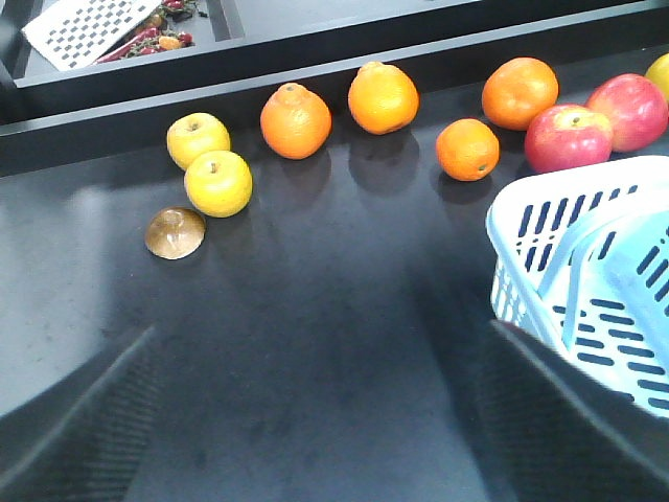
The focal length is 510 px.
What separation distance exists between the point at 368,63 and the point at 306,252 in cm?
28.1

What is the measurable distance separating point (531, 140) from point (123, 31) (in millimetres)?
697

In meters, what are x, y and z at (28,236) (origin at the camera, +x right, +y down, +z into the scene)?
(-0.374, 0.009, 0.661)

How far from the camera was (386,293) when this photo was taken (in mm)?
571

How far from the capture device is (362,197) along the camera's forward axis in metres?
0.662

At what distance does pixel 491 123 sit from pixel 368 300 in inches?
13.15

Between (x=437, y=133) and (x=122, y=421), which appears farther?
(x=437, y=133)

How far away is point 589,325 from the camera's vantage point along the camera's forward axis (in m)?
0.526

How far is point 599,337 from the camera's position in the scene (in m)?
0.518

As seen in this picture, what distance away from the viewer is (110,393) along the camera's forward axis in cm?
9.0

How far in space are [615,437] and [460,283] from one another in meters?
0.513

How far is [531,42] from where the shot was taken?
75.7cm

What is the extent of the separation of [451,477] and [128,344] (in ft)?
1.385

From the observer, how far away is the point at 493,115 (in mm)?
689

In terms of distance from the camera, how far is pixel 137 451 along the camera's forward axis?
10.6 cm

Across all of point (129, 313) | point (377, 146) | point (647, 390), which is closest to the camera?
point (647, 390)

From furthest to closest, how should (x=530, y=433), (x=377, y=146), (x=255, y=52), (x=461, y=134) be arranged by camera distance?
(x=255, y=52) → (x=377, y=146) → (x=461, y=134) → (x=530, y=433)

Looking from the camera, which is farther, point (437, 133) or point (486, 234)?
point (437, 133)

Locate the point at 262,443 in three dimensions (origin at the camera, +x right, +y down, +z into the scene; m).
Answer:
(-0.056, 0.197, 0.479)

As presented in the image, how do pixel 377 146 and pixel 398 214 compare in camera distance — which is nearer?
pixel 398 214

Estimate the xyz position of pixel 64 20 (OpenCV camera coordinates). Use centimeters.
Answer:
(-47.4, -38.3, 95.3)

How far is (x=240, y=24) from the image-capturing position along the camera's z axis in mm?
950

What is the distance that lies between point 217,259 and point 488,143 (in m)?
0.350
